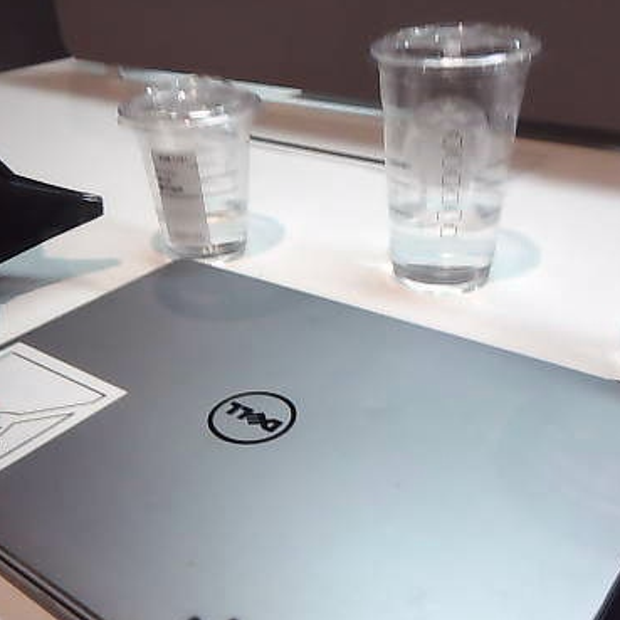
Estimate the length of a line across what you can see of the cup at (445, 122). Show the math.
True size ~ 15.2 cm
Edge pixels: (426, 283), (458, 25)
Size in pixels = sqrt((458 - 426)**2 + (283 - 25)**2) = 260 px
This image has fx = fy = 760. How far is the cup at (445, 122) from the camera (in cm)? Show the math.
Distance from the camera = focal length * true size / size in pixels = 760 * 15.2 / 260 = 44.4 cm
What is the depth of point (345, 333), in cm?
40.2
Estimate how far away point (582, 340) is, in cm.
42.8
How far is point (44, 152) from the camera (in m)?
0.810
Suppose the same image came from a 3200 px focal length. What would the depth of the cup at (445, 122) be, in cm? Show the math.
Distance from the camera = focal length * true size / size in pixels = 3200 * 15.2 / 260 = 187.1 cm
